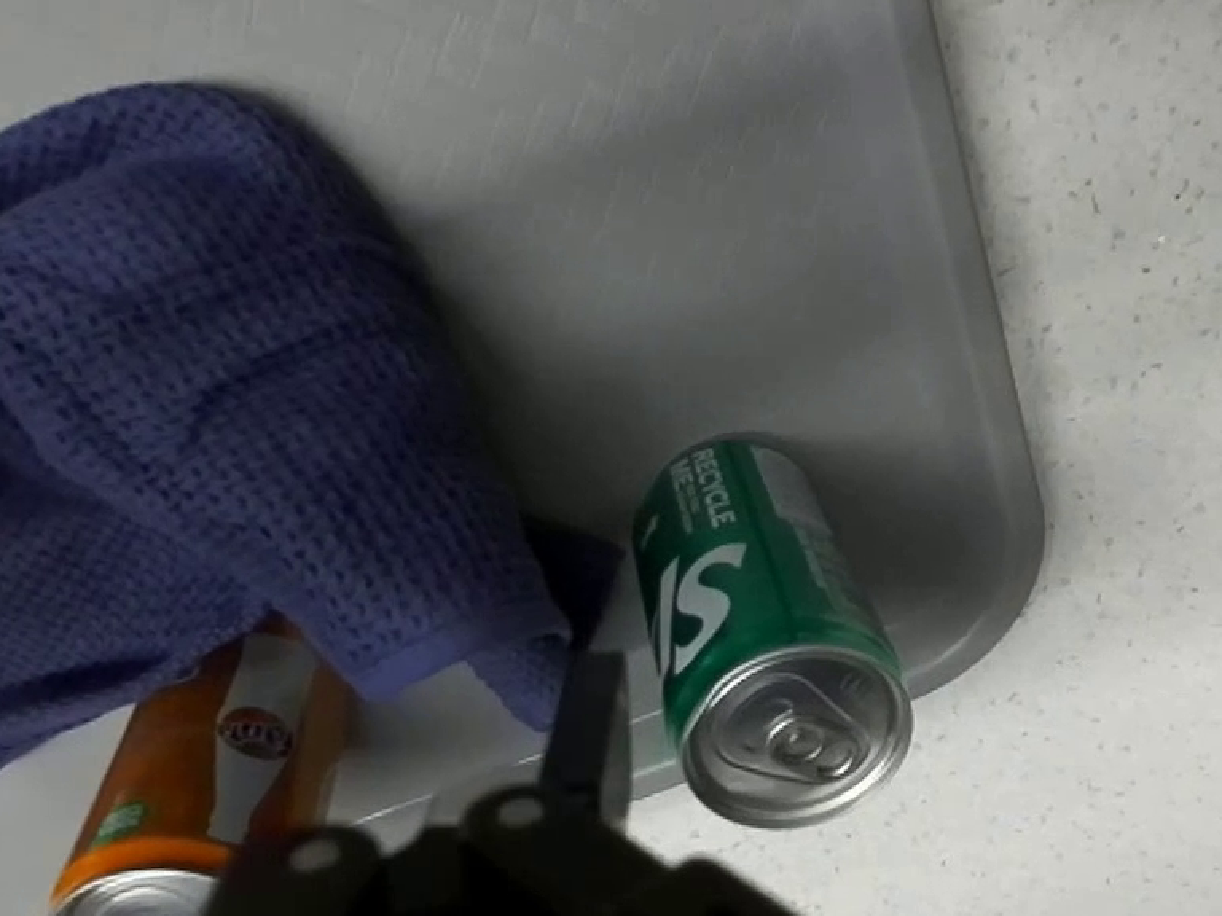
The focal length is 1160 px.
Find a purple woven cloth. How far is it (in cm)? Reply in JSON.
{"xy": [184, 451], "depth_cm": 24.0}
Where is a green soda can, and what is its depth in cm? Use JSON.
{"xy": [786, 698], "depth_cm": 26.0}
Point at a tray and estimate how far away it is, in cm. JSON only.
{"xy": [666, 172], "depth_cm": 29.7}
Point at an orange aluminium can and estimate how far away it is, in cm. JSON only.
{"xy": [235, 738], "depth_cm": 29.8}
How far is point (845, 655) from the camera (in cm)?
25.7
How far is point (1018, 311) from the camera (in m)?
0.33
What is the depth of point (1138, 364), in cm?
34.7
